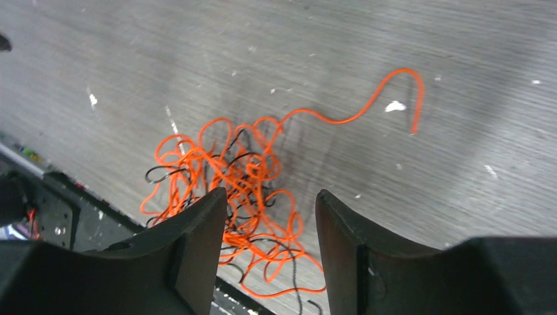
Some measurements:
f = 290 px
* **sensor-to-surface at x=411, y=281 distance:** 0.049 m
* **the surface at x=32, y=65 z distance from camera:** 0.313 m
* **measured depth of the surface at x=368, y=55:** 0.175 m
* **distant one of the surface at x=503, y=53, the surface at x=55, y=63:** The surface at x=55, y=63
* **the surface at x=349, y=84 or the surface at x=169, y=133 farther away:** The surface at x=169, y=133
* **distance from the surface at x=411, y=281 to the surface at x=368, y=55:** 0.157 m
